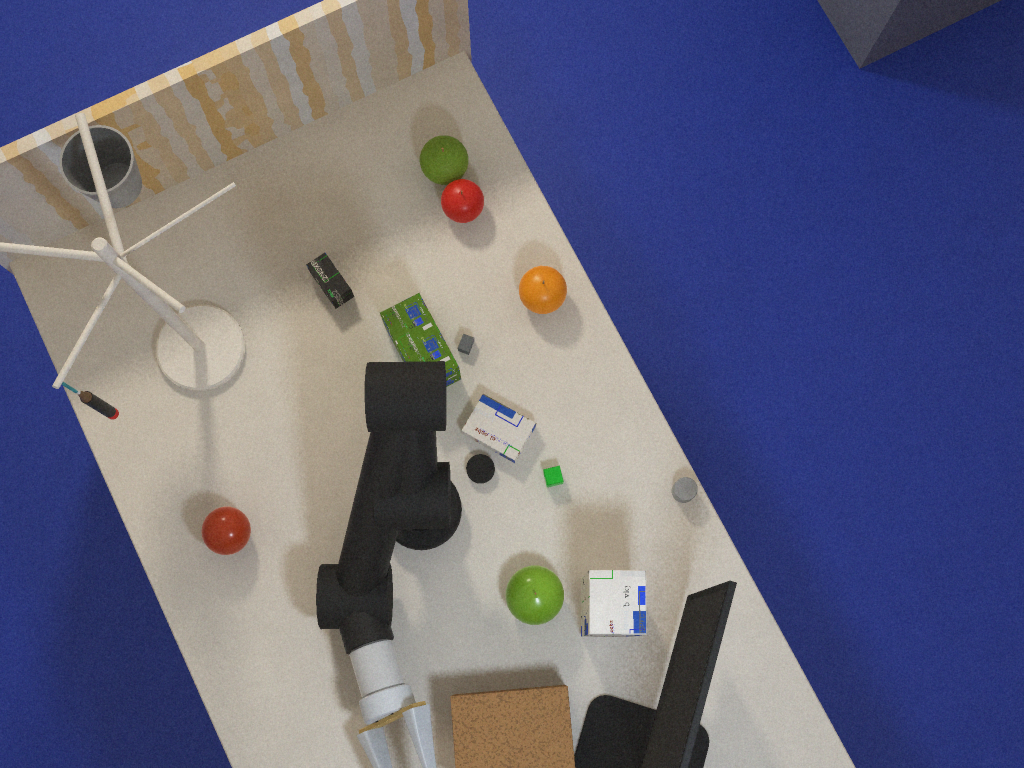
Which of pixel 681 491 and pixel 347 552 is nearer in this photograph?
pixel 347 552

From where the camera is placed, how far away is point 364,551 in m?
1.603

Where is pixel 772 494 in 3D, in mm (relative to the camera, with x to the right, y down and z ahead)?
(496, 210, 2379)

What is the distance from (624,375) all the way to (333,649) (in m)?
0.563

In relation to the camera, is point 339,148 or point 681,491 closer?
point 681,491

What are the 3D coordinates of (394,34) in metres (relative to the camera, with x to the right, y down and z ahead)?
(-0.166, -0.495, 1.768)

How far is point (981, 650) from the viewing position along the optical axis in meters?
2.317

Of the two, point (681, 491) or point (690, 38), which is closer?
point (681, 491)

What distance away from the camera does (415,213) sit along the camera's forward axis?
73.17 inches

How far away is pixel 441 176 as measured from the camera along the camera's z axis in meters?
1.819

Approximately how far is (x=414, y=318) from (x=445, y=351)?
65 millimetres

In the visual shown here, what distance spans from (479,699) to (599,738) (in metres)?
0.190

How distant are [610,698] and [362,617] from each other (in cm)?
35.7

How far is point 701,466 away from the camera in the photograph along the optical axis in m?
2.390

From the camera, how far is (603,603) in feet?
5.084

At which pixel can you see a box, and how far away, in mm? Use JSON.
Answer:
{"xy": [330, 280], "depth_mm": 1795}

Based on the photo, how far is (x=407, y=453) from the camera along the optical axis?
1.528 metres

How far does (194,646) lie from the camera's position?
1722mm
